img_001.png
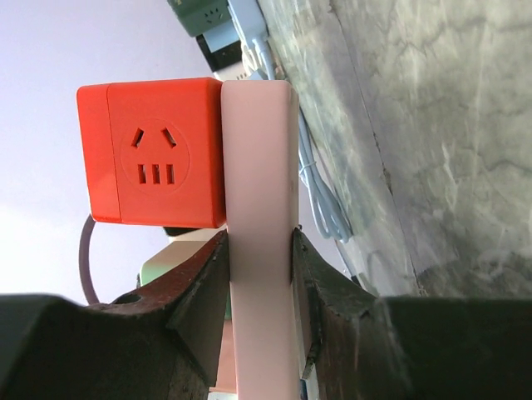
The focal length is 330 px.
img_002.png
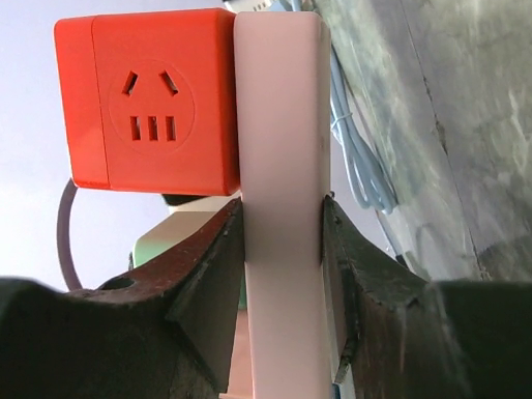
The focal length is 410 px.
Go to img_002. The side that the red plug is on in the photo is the left.
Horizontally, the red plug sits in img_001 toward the left.
